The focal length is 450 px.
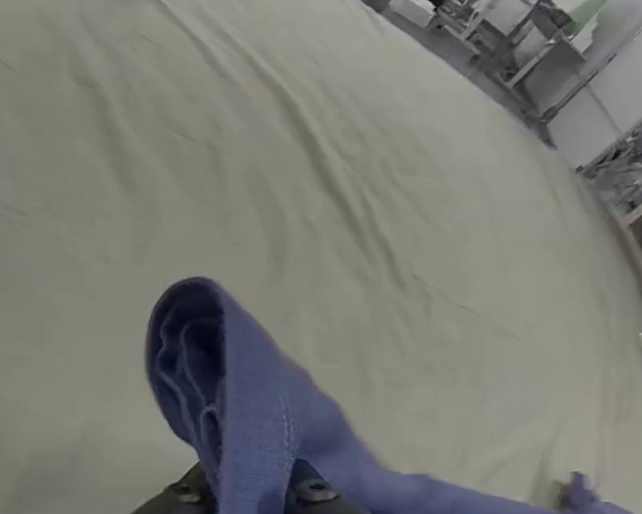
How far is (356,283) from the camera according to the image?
38.6 centimetres

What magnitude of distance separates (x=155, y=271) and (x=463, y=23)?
14.110 feet

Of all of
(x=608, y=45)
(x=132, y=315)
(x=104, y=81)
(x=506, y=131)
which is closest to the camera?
(x=132, y=315)

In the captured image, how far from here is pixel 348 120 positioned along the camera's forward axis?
1.798 ft

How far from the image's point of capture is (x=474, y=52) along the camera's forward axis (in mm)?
3625

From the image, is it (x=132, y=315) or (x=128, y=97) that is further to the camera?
(x=128, y=97)

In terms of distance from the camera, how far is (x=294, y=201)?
39.9 cm

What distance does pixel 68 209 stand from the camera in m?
0.266

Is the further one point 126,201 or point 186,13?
point 186,13

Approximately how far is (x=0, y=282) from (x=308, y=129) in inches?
13.82

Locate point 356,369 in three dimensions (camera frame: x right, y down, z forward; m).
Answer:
(0.027, 0.085, 0.334)

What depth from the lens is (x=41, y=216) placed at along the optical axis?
25.2cm

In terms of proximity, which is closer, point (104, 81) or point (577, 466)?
point (104, 81)

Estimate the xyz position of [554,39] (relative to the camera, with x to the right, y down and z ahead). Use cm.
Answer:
(214.3, -191.9, 345.4)

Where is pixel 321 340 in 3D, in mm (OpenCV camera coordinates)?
(1, 61, 329)

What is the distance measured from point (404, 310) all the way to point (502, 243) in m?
0.282

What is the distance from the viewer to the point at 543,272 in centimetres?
64.9

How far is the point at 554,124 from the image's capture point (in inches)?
131.00

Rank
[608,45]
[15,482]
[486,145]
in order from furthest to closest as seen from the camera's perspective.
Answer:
1. [608,45]
2. [486,145]
3. [15,482]

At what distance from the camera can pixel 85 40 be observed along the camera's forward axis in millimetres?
371

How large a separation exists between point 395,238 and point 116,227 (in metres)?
0.277

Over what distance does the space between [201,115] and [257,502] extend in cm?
37.5

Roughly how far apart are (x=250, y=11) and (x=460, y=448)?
61.3 cm
